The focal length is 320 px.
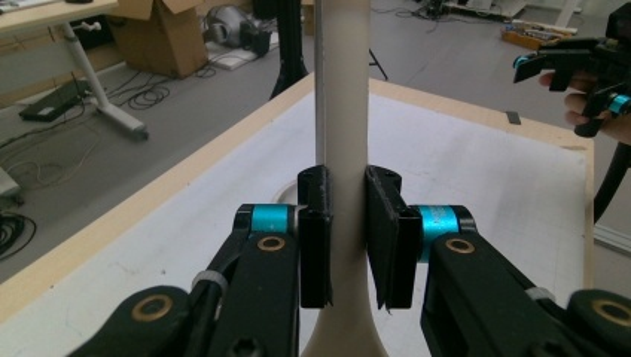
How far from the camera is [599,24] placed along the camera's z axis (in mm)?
2904

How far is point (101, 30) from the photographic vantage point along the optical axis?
214.9 cm

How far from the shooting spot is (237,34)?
2.344m

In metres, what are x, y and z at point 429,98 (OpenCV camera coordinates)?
(0.244, -0.171, 0.693)

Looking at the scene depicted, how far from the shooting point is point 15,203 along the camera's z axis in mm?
1326

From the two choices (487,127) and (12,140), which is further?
(12,140)

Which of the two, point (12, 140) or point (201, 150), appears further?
point (12, 140)

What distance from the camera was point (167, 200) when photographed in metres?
0.462

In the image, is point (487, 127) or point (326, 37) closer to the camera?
point (326, 37)

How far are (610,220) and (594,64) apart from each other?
1238mm

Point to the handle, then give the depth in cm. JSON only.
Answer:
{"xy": [343, 89], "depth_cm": 9.3}

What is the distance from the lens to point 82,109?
1.868 m

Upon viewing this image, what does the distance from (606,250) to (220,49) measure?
2472 millimetres

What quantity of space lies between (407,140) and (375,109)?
113 mm

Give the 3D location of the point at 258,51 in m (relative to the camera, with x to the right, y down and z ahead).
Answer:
(-0.420, -0.930, 2.356)

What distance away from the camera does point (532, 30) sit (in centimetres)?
256.6

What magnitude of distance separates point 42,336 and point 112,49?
2.479m

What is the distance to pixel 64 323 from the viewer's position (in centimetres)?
33.3
